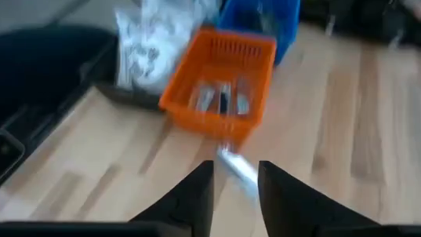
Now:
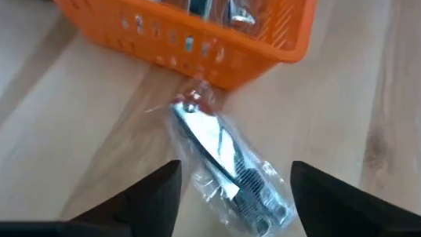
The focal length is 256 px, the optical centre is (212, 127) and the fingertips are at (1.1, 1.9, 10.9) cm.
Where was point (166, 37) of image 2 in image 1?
[210, 125]
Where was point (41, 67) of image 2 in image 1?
[160, 142]
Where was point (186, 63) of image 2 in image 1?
[219, 134]
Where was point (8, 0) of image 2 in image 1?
[145, 116]
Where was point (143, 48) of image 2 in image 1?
[201, 130]
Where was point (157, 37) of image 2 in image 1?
[207, 125]
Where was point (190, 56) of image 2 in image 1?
[221, 131]
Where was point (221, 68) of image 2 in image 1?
[233, 134]
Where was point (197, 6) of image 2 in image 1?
[223, 109]
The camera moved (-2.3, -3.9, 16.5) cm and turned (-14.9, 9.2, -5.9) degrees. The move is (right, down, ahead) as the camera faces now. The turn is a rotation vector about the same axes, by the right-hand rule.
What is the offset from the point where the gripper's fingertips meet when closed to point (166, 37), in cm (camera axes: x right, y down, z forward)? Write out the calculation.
Match in image 1: (210, 125)
Lens distortion: small, but the parallax is too slight for a reliable depth
Depth by eye ≈ 10.2 cm
Right of the camera = (x − centre x) × depth / focal length = (166 − 212) × 10.2 / 256 = -1.8 cm
Down from the camera = (y − centre y) × depth / focal length = (37 − 127) × 10.2 / 256 = -3.6 cm
From the fingertips = (right, down, depth) − fingertips = (-1.8, -3.6, 10.2) − (1.1, 1.9, 10.9) = (-2.9, -5.5, -0.7) cm
Between the fingers? no
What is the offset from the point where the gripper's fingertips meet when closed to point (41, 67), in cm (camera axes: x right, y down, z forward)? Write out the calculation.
Match in image 1: (160, 142)
Lens distortion: small
Corrected for the turn = (160, 142) rotated by (14.9, -9.2, 5.9) degrees = (116, 66)
Disparity in x = 116 − 41 = 75 px
Pixels from centre = 116 − 212 = -96 px
Depth = (focal length × move right − pixels from centre × move ahead) / disparity = (256 × (-2.3) − (-96) × 16.5) / 75 = (-588.8 − (-1584)) / 75 = 995.2 / 75 = 13.3 cm
Right of the camera = (x − centre x) × depth / focal length = (41 − 212) × 13.3 / 256 = -8.9 cm
Down from the camera = (y − centre y) × depth / focal length = (67 − 127) × 13.3 / 256 = -3.1 cm
From the fingertips = (right, down, depth) − fingertips = (-8.9, -3.1, 13.3) − (1.1, 1.9, 10.9) = (-10.0, -5.0, 2.4) cm
Between the fingers? no
